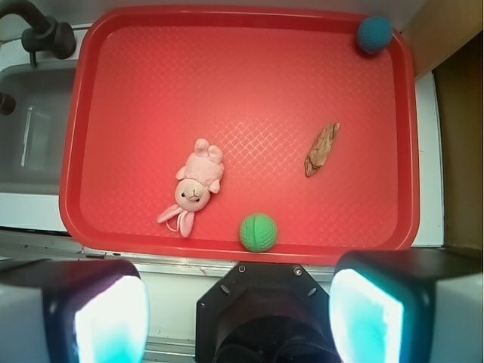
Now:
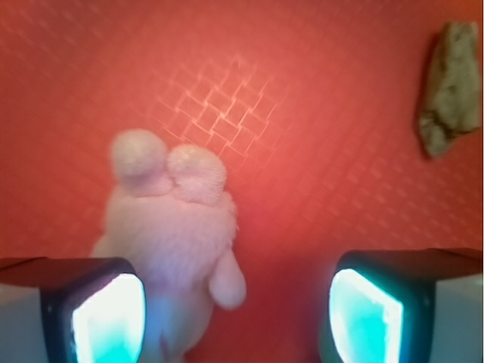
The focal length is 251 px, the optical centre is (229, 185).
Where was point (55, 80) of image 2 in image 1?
[179, 116]
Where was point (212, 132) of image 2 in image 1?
[225, 146]
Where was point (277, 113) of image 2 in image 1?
[249, 145]
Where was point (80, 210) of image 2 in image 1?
[174, 160]
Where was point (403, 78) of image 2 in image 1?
[304, 143]
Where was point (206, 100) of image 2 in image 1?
[226, 135]
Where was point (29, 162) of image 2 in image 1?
[163, 140]
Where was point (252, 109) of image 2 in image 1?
[241, 142]
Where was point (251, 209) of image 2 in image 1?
[231, 175]
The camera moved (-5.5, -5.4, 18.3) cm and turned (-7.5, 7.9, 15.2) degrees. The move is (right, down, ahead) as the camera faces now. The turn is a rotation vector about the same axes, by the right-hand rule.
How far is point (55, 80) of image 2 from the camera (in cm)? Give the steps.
In image 1: (179, 116)
Lens distortion: too large to triangulate
Depth ≈ 9.7 cm
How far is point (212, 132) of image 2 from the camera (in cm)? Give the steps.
In image 1: (225, 146)
Lens distortion: small
Without the rotation = (225, 146) rotated by (7.5, -7.9, -15.2) degrees = (175, 118)
Disparity in x = 175 - 212 = -37 px
Pixels from centre = 175 - 229 = -54 px
Depth = (focal length × move right - pixels from centre × move ahead) / disparity = (251 × (-5.5) - (-54) × 18.3) / (-37) = (-1380.5 - (-988.2)) / (-37) = -392.3 / (-37) = 10.6 cm
